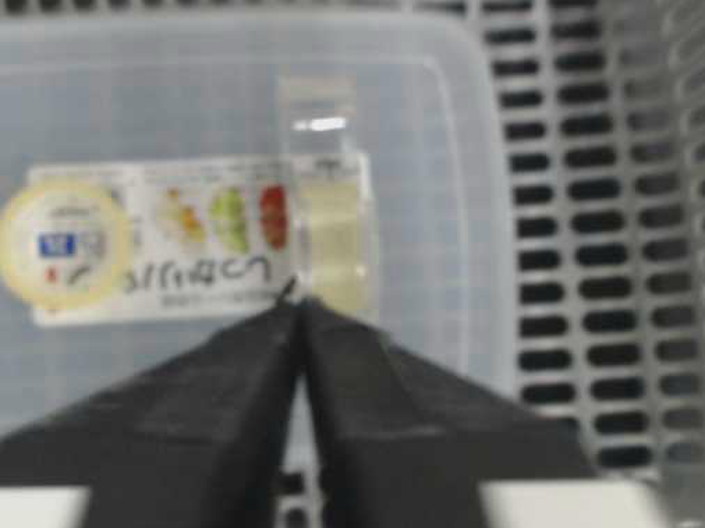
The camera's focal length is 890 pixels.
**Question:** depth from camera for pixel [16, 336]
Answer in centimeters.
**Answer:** 29.6 cm

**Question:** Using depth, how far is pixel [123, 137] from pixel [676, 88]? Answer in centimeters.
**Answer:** 23.2 cm

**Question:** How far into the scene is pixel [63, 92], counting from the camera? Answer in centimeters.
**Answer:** 30.9 cm

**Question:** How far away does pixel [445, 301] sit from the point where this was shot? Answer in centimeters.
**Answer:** 31.4 cm

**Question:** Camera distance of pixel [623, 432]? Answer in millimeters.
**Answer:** 392 mm

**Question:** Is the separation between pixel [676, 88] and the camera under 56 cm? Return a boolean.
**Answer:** True

